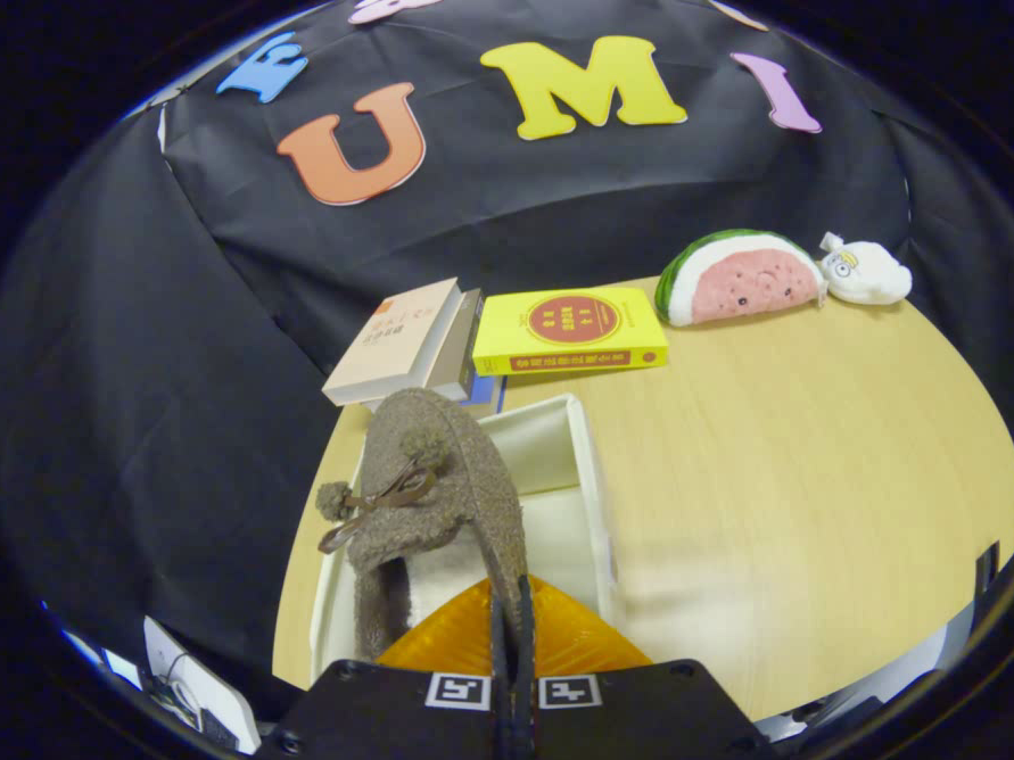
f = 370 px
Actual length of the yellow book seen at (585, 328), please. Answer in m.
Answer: 0.264 m.
